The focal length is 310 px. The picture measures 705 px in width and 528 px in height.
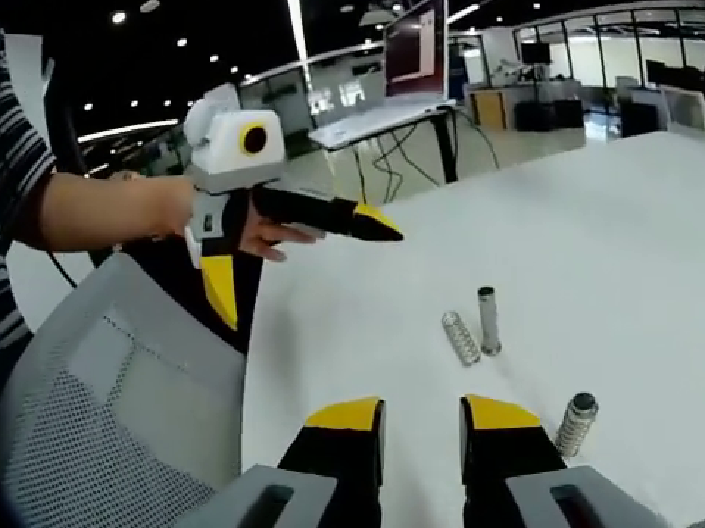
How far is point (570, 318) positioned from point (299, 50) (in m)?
5.756

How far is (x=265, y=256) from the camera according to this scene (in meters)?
0.324

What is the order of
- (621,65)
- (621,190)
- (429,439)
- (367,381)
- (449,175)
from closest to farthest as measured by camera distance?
(429,439) → (367,381) → (621,190) → (449,175) → (621,65)

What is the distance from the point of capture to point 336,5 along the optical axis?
3556 millimetres

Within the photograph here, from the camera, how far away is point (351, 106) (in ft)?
15.666

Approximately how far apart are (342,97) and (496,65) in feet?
9.200

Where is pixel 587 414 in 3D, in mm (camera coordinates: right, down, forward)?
(100, 68, 96)

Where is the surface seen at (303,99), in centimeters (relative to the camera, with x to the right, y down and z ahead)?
(-93.2, -277.9, 477.4)

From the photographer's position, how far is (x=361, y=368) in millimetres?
248

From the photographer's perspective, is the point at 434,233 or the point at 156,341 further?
the point at 434,233

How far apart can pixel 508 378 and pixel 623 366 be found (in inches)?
3.48

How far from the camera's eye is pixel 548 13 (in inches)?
130.74

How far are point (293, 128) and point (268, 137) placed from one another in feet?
17.330

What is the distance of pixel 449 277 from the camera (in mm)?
315

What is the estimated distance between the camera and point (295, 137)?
4.933 metres

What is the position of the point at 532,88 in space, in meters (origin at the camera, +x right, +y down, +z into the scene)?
(2.650, -2.785, 3.702)

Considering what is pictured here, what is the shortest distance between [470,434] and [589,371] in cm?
15.8

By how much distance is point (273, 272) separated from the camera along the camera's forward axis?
18.36 inches

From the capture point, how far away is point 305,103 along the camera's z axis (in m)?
4.801

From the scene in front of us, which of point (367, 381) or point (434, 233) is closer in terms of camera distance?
point (367, 381)

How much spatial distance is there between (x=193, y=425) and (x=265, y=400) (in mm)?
71

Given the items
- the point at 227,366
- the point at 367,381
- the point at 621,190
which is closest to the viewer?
the point at 367,381

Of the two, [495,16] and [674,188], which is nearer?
[674,188]
